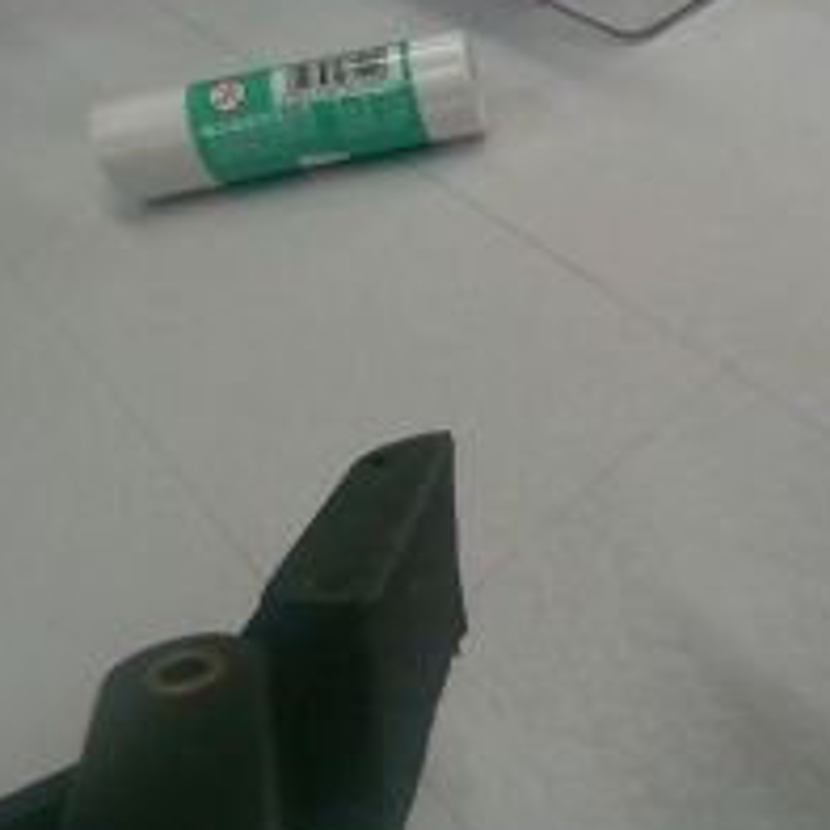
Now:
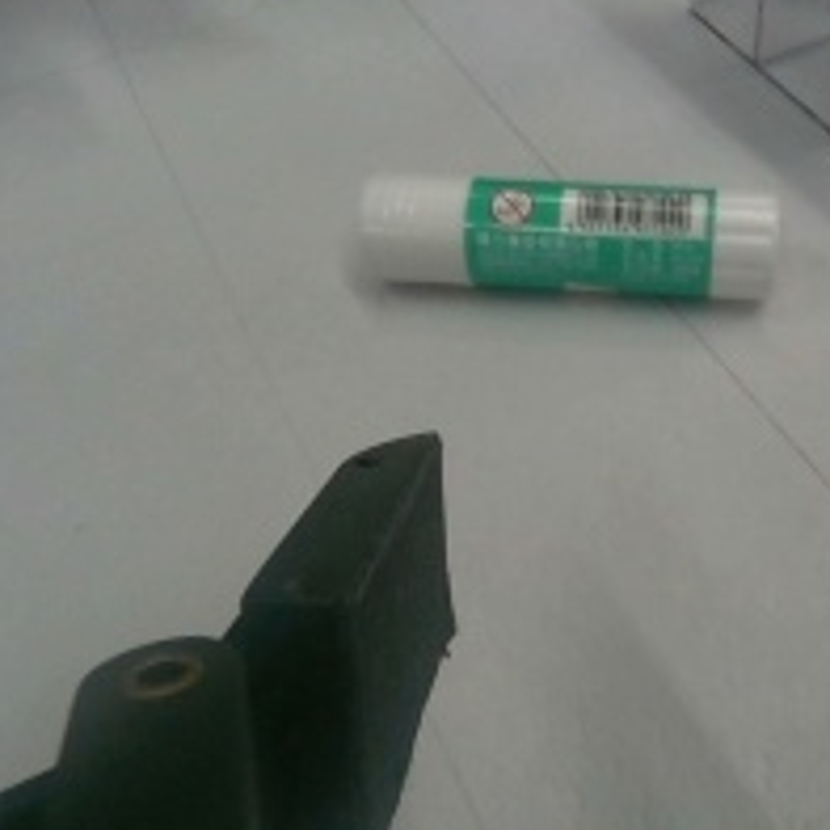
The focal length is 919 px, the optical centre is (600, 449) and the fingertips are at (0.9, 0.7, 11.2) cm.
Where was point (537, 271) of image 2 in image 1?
[267, 151]
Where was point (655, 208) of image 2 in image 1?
[354, 66]
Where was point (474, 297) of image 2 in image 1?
[222, 194]
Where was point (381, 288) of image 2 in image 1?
[137, 208]
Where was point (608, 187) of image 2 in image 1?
[311, 61]
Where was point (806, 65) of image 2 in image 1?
out of view
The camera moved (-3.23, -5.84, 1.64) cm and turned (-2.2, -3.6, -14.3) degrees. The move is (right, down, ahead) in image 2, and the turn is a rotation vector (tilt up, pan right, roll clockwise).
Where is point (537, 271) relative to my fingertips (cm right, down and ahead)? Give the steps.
In image 1: (267, 151)
Lens distortion: small
With the camera's turn undone = (267, 151) rotated by (2.2, 3.6, 14.3) degrees = (413, 51)
Parallax in y = 51 - 271 = -220 px
Pixels from centre = 51 - 449 = -398 px
Depth = (focal length * move down - pixels from centre * move ahead) / parallax = (919 * (-5.84) - (-398) * 1.64) / (-220) = (-5366.96 - (-652.72)) / (-220) = -4714.24 / (-220) = 21.4 cm
Right of the camera = (x - centre x) * depth / focal length = (537 - 600) * 21.4 / 919 = -1.5 cm
Down from the camera = (y - centre y) * depth / focal length = (271 - 449) * 21.4 / 919 = -4.1 cm
From the fingertips = (right, down, depth) - fingertips = (-1.5, -4.1, 21.4) - (0.9, 0.7, 11.2) = (-2.4, -4.8, 10.2) cm
Is that point where the fingertips would close? no
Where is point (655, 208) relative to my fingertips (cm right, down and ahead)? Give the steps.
In image 1: (354, 66)
Lens distortion: small
With the camera's turn undone = (354, 66) rotated by (2.2, 3.6, 14.3) degrees = (517, -14)
Parallax in y = -14 - 208 = -222 px
Pixels from centre = -14 - 449 = -463 px
Depth = (focal length * move down - pixels from centre * move ahead) / parallax = (919 * (-5.84) - (-463) * 1.64) / (-222) = (-5366.96 - (-759.32)) / (-222) = -4607.64 / (-222) = 20.8 cm
Right of the camera = (x - centre x) * depth / focal length = (655 - 600) * 20.8 / 919 = 1.2 cm
Down from the camera = (y - centre y) * depth / focal length = (208 - 449) * 20.8 / 919 = -5.5 cm
From the fingertips = (right, down, depth) - fingertips = (1.2, -5.5, 20.8) - (0.9, 0.7, 11.2) = (0.3, -6.2, 9.6) cm
Is that point where the fingertips would close? no
